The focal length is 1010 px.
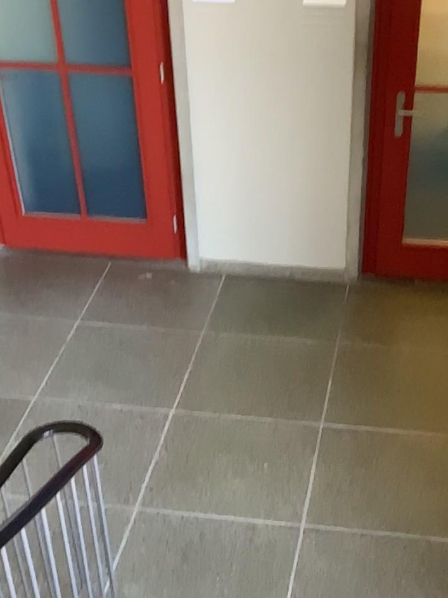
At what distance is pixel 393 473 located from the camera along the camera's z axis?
4.40 m

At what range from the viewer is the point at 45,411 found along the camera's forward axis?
15.9 ft

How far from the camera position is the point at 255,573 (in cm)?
394

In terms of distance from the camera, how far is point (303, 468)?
446 cm

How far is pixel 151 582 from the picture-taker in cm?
391

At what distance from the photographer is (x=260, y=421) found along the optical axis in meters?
4.77
